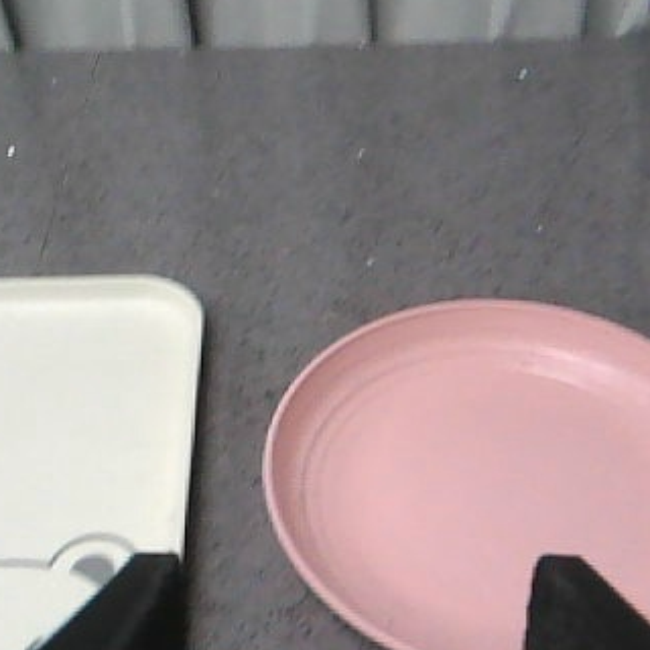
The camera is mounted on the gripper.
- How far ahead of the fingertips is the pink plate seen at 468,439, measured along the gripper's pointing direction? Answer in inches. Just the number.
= 11.6
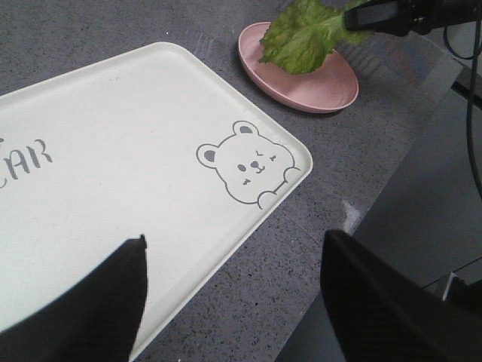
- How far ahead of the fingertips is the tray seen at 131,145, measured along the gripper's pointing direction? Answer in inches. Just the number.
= 10.7
